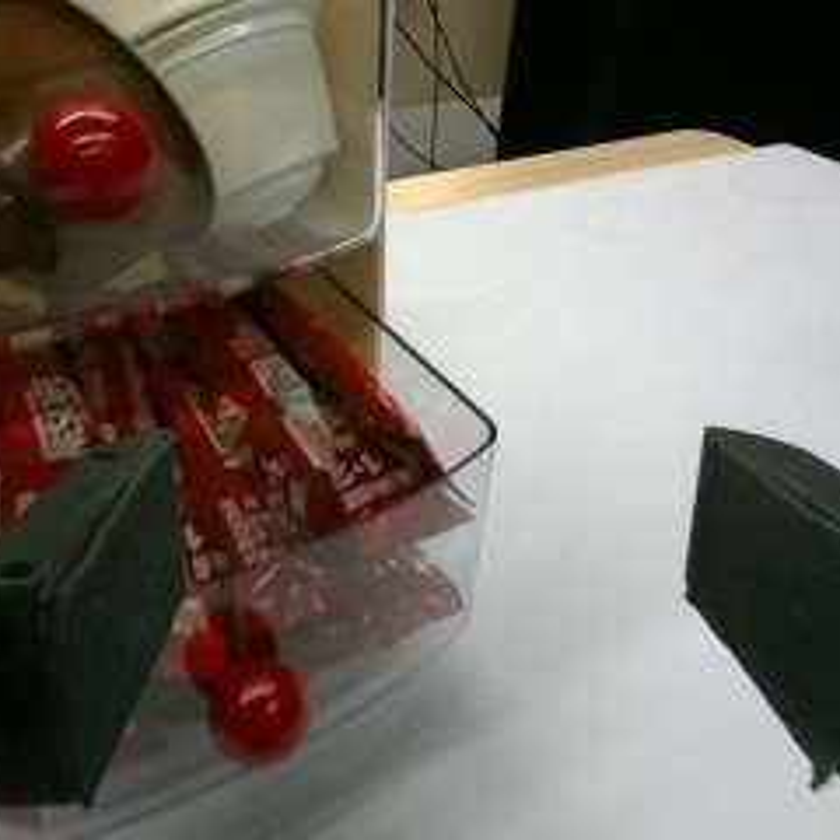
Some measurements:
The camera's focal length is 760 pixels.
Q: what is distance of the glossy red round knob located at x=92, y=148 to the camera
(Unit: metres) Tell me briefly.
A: Approximately 0.106 metres.
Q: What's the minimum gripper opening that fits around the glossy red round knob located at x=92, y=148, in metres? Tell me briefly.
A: 0.016 metres or so.
